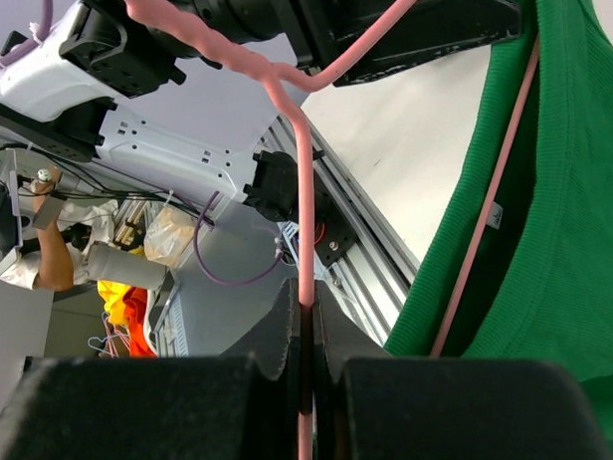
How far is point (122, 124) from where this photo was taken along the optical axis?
18.75 inches

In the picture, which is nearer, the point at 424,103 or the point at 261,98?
the point at 424,103

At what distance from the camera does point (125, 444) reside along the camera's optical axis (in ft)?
0.097

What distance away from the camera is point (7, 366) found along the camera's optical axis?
205.9 centimetres

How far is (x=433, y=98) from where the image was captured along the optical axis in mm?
548

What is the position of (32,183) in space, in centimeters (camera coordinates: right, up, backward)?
(-53.9, 9.1, -76.6)

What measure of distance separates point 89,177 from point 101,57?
22.10 inches

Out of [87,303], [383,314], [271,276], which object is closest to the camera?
[383,314]

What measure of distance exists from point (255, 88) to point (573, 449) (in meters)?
0.832

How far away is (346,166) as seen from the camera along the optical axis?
2.089 ft

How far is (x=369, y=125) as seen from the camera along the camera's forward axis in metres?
0.627

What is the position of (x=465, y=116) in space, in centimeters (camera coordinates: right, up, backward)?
(20.5, 14.6, -49.8)

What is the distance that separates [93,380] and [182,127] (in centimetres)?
81.7

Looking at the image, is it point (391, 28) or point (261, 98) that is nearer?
point (391, 28)

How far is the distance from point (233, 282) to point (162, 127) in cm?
34.9

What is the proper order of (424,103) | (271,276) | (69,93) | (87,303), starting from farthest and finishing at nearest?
(87,303) > (271,276) > (424,103) > (69,93)

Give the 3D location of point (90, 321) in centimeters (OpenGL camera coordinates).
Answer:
(-156.1, -65.7, -280.6)

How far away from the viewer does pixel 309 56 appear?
0.195 metres

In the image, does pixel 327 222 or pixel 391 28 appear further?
pixel 327 222

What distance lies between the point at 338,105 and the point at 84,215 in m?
1.217

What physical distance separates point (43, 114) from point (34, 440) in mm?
476

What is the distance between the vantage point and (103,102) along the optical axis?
0.469 meters

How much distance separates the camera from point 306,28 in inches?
7.31
